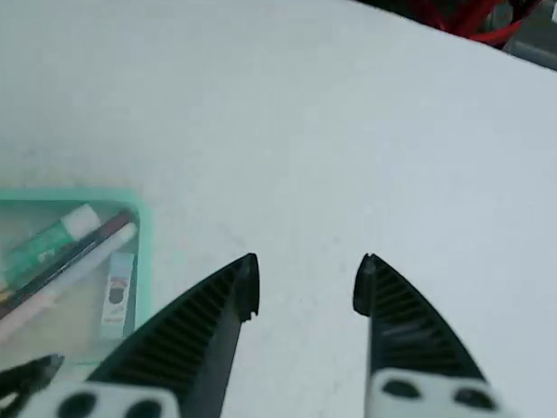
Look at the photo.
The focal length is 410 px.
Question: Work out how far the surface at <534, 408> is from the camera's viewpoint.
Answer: 34.7 cm

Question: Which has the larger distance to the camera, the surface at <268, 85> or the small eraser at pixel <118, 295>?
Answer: the surface at <268, 85>

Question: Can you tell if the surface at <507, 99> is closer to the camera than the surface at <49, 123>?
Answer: no

